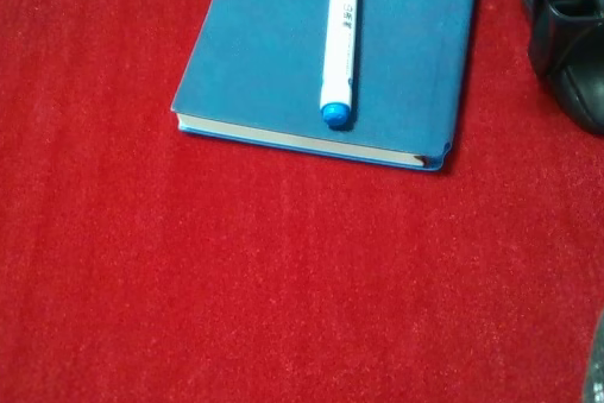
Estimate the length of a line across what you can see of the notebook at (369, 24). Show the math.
Physical span: about 15.4 cm
Endpoints: (210, 2), (467, 39)
Apparent span = sqrt((467 - 210)^2 + (39 - 2)^2) = 260 px
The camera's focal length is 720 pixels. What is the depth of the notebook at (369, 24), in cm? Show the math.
Distance from the camera = focal length * physical span / apparent span = 720 * 15.4 / 260 = 42.6 cm
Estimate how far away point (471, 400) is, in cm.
33.1
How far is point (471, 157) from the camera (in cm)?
39.6
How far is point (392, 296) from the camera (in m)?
0.359
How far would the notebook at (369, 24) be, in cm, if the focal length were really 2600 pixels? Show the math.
Distance from the camera = focal length * physical span / apparent span = 2600 * 15.4 / 260 = 154.0 cm
